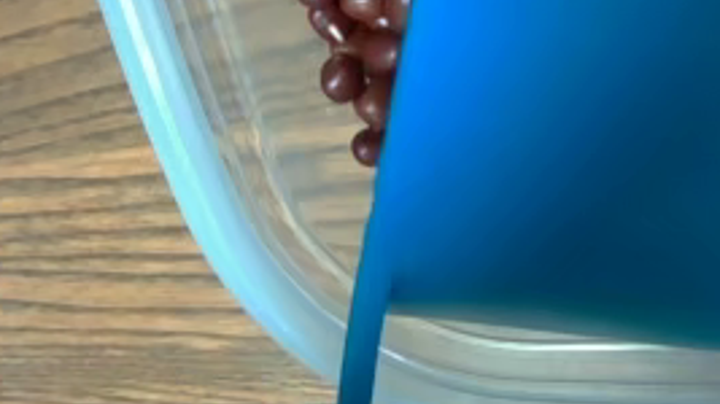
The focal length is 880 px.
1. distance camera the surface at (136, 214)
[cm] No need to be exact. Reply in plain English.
I'd say 20 centimetres.
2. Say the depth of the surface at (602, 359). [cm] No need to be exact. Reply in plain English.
That's 19 centimetres.
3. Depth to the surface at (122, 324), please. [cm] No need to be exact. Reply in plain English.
The surface at (122, 324) sits about 22 centimetres away.
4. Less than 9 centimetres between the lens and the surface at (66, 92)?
no
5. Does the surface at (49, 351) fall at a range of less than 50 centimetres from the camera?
yes
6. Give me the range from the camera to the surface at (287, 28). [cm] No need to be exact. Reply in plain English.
The surface at (287, 28) sits about 17 centimetres away.
